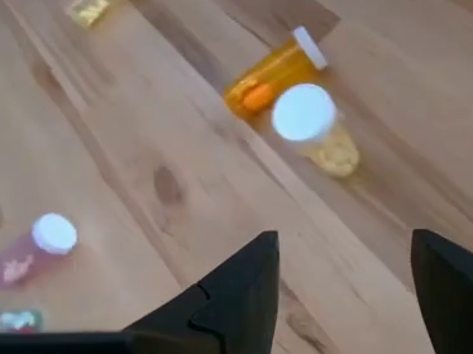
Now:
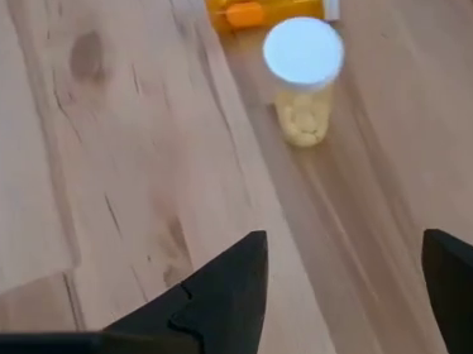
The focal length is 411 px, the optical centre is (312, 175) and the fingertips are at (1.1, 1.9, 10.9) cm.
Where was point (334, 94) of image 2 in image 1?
[347, 126]
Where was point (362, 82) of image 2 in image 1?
[370, 102]
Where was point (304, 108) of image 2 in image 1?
[331, 145]
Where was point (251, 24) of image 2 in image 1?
[266, 101]
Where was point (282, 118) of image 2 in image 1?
[319, 161]
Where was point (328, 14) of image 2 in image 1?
[318, 65]
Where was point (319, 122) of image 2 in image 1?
[348, 150]
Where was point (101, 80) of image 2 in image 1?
[181, 197]
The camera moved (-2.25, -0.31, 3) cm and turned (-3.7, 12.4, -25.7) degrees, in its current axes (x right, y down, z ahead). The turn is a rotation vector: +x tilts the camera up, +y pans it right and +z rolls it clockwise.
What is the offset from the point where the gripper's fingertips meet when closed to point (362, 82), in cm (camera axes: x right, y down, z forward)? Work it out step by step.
Same point in image 1: (370, 102)
Lens distortion: small
Without the rotation = (370, 102) rotated by (3.7, -12.4, 25.7) degrees = (315, 89)
Shift in x = 315 - 362 = -47 px
Pixels from centre = 315 - 312 = 3 px
Depth = (focal length · move right - pixels from centre · move ahead) / shift = (411 · (-2.25) - 3 · 3) / (-47) = (-924.75 - 9) / (-47) = -933.75 / (-47) = 19.9 cm
Right of the camera = (x - centre x) · depth / focal length = (362 - 312) · 19.9 / 411 = 2.4 cm
Down from the camera = (y - centre y) · depth / focal length = (82 - 175) · 19.9 / 411 = -4.5 cm
From the fingertips = (right, down, depth) - fingertips = (2.4, -4.5, 19.9) - (1.1, 1.9, 10.9) = (1.3, -6.4, 9.0) cm
Between the fingers? no
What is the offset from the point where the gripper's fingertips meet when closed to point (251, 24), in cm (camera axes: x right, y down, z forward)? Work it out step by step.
Same point in image 1: (266, 101)
Lens distortion: small
Without the rotation = (266, 101) rotated by (3.7, -12.4, 25.7) degrees = (220, 37)
Shift in x = 220 - 251 = -31 px
Pixels from centre = 220 - 312 = -92 px
Depth = (focal length · move right - pixels from centre · move ahead) / shift = (411 · (-2.25) - (-92) · 3) / (-31) = (-924.75 - (-276)) / (-31) = -648.75 / (-31) = 20.9 cm
Right of the camera = (x - centre x) · depth / focal length = (251 - 312) · 20.9 / 411 = -3.1 cm
Down from the camera = (y - centre y) · depth / focal length = (24 - 175) · 20.9 / 411 = -7.7 cm
From the fingertips = (right, down, depth) - fingertips = (-3.1, -7.7, 20.9) - (1.1, 1.9, 10.9) = (-4.2, -9.6, 10.0) cm
Between the fingers? no
